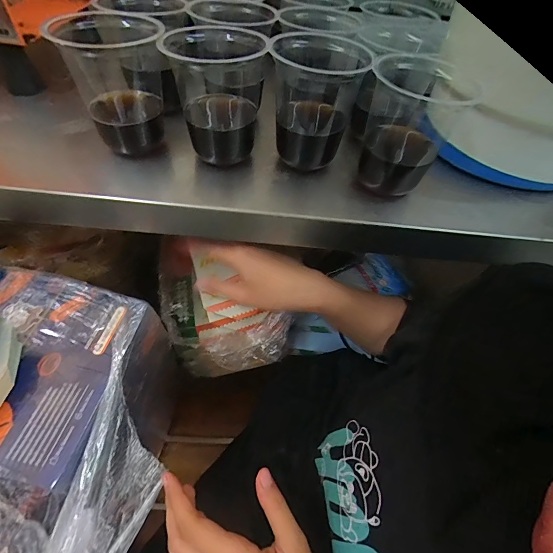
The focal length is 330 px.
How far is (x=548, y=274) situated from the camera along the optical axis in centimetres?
25.6

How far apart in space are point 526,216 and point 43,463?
479 millimetres

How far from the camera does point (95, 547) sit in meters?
0.25

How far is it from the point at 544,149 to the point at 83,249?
0.60 metres

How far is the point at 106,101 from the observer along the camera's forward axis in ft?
0.96

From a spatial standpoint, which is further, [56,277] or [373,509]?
[56,277]

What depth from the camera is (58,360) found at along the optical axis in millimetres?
302

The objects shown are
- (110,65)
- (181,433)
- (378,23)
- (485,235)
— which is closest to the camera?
(110,65)

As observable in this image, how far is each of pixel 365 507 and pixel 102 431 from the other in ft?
0.75

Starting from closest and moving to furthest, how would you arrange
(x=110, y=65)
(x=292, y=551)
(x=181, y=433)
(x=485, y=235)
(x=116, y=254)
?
(x=292, y=551) < (x=110, y=65) < (x=485, y=235) < (x=116, y=254) < (x=181, y=433)

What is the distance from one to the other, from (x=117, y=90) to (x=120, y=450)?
0.32m

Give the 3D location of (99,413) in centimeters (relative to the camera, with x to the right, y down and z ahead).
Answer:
(-15.9, 12.3, 29.4)

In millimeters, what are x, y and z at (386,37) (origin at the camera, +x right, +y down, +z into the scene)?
(115, -249, 342)

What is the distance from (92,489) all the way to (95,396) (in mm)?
74

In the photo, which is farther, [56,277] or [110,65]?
[56,277]

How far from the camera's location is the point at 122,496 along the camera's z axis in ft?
0.89

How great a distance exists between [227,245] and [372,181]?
152 millimetres

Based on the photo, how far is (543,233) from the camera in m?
0.30

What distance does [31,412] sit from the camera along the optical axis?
0.28 m

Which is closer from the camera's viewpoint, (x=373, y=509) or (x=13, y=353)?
(x=373, y=509)

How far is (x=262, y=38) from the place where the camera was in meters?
0.28

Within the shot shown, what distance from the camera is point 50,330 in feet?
1.02

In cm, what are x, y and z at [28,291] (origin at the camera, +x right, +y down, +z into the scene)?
(-25.5, 1.5, 33.6)
